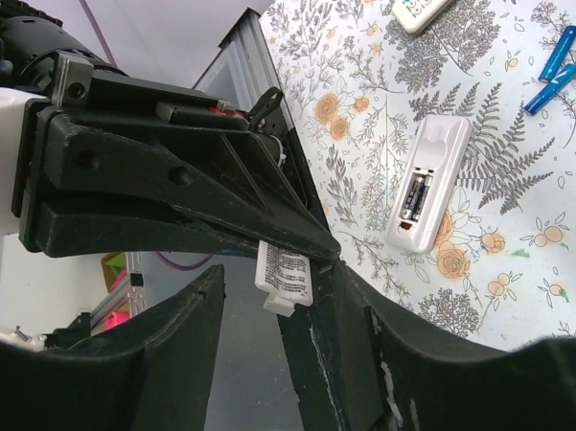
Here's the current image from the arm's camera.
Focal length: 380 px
Q: What's the z-distance of the point at <71, 299> from the camera in cm? Use a full sentence.
A: The photo places the point at <71, 299> at a depth of 197.4 cm.
Q: The point at <414, 179> and the point at <357, 385>: distance in cm? Reply in plain English.
A: Straight-line distance, the point at <414, 179> to the point at <357, 385>: 29.6 cm.
Q: How far back from the lens is the point at <354, 287> in cm? Use a full sentence.
A: From the lens, the point at <354, 287> is about 11.4 cm away.
Q: How far into the scene is the point at <492, 375>, counting from the camera in cm? Use a full sentence.
A: The point at <492, 375> lies at roughly 4.3 cm from the camera.
